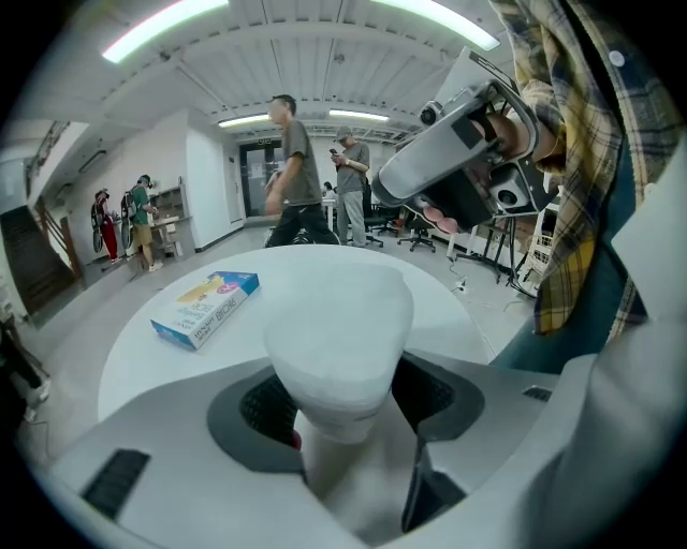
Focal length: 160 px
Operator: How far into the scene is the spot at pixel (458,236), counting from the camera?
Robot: Roughly 258.1 cm
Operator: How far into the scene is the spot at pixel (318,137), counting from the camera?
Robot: Roughly 385.4 cm
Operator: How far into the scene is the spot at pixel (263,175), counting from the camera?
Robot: Roughly 416.9 cm
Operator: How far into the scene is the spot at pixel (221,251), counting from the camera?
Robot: Roughly 242.1 cm
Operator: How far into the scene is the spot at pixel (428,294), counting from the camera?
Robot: Roughly 21.2 cm
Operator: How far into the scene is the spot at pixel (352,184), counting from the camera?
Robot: Roughly 184.0 cm
